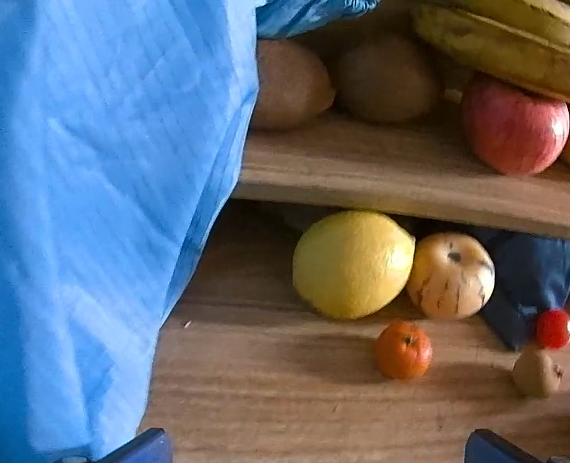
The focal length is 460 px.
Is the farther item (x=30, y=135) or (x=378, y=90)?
(x=378, y=90)

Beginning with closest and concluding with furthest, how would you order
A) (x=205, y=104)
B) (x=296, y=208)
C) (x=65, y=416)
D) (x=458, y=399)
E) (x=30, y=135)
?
(x=30, y=135) < (x=65, y=416) < (x=205, y=104) < (x=458, y=399) < (x=296, y=208)

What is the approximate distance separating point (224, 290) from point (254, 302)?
0.018 m

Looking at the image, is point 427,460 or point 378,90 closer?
point 427,460

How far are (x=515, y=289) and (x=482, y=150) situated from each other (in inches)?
3.39

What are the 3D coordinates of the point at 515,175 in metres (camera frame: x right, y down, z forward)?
(0.127, -0.036, 0.234)

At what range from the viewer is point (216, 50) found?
16.7cm

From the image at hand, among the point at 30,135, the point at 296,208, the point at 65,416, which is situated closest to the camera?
the point at 30,135

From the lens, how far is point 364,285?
219 millimetres

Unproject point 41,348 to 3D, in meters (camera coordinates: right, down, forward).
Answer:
(-0.065, 0.028, 0.106)

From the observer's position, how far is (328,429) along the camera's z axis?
207 millimetres

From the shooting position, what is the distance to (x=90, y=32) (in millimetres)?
142

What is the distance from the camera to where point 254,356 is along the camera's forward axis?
230 millimetres

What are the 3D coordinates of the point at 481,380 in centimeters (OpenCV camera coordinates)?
(10.9, 8.0, 22.8)

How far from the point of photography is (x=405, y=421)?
21.1 cm

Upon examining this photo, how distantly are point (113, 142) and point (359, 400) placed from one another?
0.166 metres

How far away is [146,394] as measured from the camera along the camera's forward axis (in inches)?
7.77

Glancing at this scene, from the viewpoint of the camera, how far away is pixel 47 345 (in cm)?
10.7

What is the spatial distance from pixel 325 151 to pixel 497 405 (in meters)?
0.167

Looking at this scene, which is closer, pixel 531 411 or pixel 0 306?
pixel 0 306

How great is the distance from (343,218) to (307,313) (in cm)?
5.8

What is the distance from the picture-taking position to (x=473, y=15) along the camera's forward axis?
203mm

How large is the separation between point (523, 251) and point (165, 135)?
200 mm
